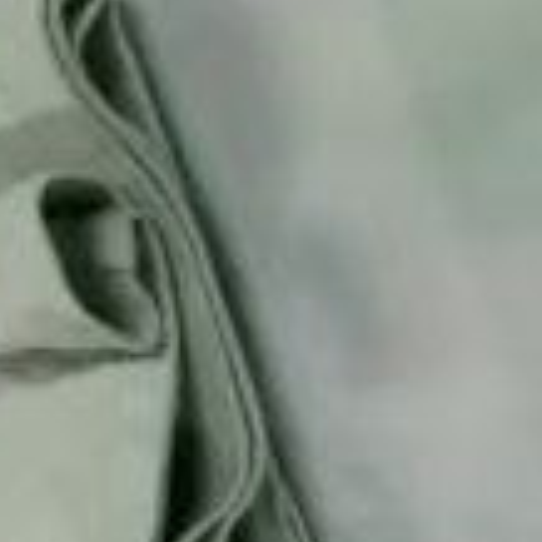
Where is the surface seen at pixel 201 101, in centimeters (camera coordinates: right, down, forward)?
(-1.2, -2.8, 19.6)

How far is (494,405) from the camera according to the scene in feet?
0.58

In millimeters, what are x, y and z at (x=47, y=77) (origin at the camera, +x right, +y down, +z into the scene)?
(-38, -33, 201)

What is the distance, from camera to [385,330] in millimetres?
187

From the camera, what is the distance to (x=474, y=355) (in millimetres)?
176

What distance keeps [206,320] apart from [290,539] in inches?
1.83

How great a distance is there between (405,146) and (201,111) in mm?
41

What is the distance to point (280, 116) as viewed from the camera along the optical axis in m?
0.19

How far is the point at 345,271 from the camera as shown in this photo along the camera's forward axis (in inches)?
7.41

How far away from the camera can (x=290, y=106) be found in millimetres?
183

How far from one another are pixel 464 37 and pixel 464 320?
0.04 metres

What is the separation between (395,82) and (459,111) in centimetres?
1.1

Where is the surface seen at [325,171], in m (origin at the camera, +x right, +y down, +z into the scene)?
(0.009, -0.015, 0.183)

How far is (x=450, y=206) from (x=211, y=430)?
6.7 cm

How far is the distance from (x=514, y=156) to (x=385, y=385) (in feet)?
0.16

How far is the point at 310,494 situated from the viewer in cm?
21.3

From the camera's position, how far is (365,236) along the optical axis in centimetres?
18.3

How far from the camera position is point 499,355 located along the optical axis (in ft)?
0.57
